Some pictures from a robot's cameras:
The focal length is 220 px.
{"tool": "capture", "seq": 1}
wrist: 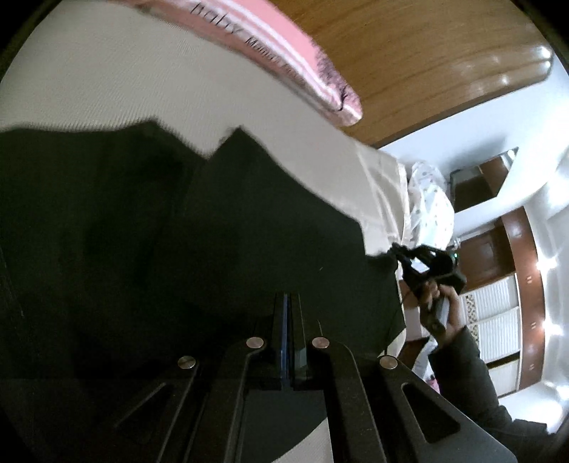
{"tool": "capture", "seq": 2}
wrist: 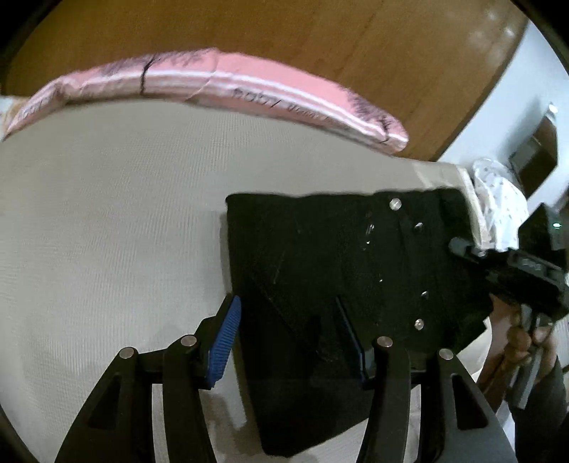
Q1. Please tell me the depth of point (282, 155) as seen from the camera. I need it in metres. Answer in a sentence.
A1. The depth of point (282, 155) is 0.338 m.

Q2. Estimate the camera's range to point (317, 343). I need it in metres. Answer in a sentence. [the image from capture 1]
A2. The range from the camera to point (317, 343) is 0.078 m.

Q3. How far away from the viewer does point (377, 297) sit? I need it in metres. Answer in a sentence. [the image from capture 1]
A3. The distance from the camera to point (377, 297) is 0.337 m.

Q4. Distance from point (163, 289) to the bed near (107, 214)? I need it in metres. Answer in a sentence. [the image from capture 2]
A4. The vector from the bed near (107, 214) to point (163, 289) has a length of 0.109 m.

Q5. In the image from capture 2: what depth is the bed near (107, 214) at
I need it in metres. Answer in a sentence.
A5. The bed near (107, 214) has a depth from the camera of 0.171 m.

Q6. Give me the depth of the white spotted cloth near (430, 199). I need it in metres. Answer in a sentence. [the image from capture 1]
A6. The range from the camera to the white spotted cloth near (430, 199) is 0.985 m.

